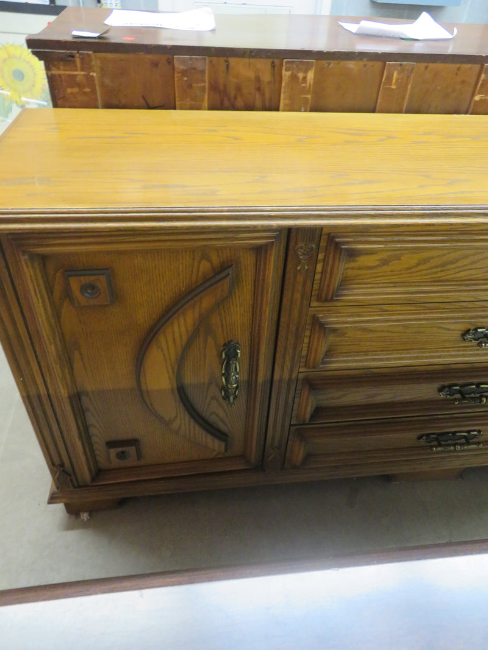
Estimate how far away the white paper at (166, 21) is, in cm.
108.5
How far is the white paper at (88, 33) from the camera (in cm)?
91.5
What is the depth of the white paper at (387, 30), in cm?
111.4
